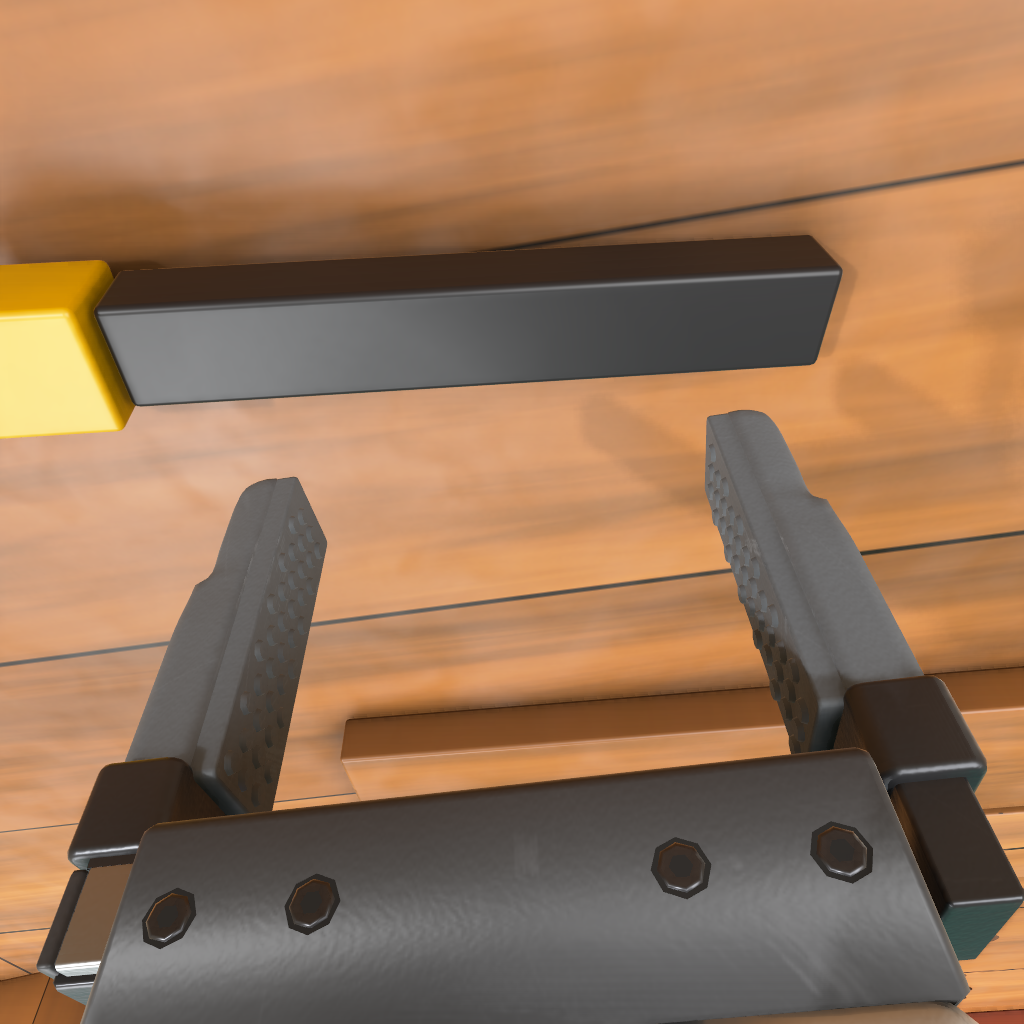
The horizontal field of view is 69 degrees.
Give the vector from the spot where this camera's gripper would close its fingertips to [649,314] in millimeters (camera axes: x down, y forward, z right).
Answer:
(-44, 54, 35)

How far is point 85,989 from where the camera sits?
0.239ft

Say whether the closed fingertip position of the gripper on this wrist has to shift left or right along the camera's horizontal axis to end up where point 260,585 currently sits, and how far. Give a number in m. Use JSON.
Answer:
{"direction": "left", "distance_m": 0.036}

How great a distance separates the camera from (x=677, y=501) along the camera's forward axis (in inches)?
10.28

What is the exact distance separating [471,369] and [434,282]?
24 millimetres

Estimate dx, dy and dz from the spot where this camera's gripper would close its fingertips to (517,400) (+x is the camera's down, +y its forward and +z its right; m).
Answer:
(-0.029, 0.100, 0.003)

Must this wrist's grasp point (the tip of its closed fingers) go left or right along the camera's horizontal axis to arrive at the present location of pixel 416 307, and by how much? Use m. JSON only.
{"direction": "left", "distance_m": 0.022}

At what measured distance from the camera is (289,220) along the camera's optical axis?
7.49 inches

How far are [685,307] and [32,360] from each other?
155mm

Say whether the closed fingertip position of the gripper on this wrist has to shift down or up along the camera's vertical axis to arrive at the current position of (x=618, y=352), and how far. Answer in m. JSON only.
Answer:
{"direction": "up", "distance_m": 0.036}

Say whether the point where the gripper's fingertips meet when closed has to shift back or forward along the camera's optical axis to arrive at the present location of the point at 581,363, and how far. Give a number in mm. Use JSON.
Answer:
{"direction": "forward", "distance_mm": 62}

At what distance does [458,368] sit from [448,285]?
0.022m

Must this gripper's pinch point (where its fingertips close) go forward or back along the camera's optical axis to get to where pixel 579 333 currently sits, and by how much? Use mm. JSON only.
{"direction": "forward", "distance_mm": 56}

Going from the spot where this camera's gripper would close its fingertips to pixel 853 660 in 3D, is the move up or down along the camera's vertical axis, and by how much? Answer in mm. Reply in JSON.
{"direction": "down", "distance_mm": 22}

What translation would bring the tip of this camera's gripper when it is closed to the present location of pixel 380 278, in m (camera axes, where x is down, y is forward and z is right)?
(-0.051, 0.050, -0.031)

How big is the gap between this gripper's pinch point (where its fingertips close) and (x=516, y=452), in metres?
0.114

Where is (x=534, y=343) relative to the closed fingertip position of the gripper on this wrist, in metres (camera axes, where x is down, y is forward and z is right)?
(-0.037, 0.057, 0.007)

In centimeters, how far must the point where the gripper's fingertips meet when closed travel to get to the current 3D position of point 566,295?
6.9

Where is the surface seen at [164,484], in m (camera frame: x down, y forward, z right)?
(-0.009, 0.248, -0.116)

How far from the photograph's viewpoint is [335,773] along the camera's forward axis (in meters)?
0.382
